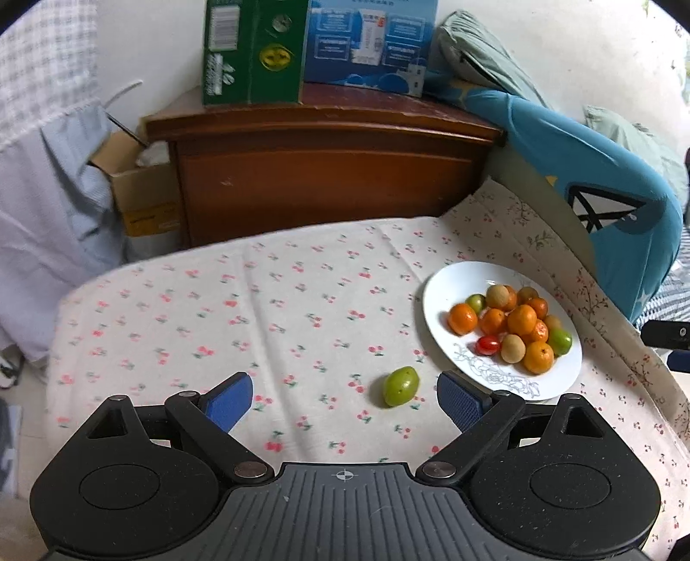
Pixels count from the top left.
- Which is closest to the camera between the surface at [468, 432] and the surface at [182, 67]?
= surface at [468, 432]
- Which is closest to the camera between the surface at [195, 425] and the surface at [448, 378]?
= surface at [195, 425]
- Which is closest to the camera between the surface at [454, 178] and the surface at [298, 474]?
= surface at [298, 474]
